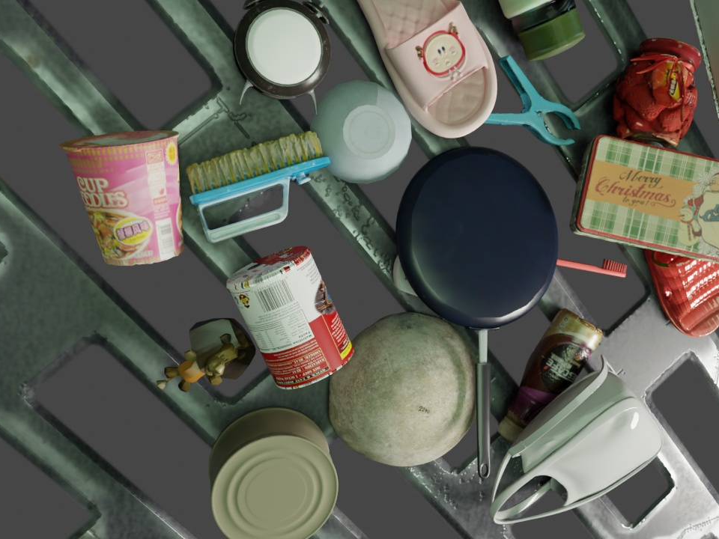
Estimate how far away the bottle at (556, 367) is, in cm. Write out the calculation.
Edges: (584, 319), (506, 439)
Physical size ≈ 16.9 cm
Apparent size = √((584 − 506)² + (439 − 319)²) = 143 px
Focal length ≈ 690 px
Depth = focal length × physical size ÷ apparent size = 690 × 16.9 ÷ 143 = 81.5 cm
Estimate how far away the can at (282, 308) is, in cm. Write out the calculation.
Edges: (264, 257), (320, 380)
Physical size ≈ 13.5 cm
Apparent size = √((320 − 264)² + (380 − 257)²) = 135 px
Depth = focal length × physical size ÷ apparent size = 690 × 13.5 ÷ 135 = 69.0 cm
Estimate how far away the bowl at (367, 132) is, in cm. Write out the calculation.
Edges: (360, 80), (360, 183)
Physical size ≈ 10.5 cm
Apparent size = 183 − 80 = 103 px
Depth = focal length × physical size ÷ apparent size = 690 × 10.5 ÷ 103 = 70.3 cm
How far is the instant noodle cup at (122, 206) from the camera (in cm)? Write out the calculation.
Edges: (123, 131), (123, 265)
Physical size ≈ 12.1 cm
Apparent size = 265 − 131 = 134 px
Depth = focal length × physical size ÷ apparent size = 690 × 12.1 ÷ 134 = 62.3 cm
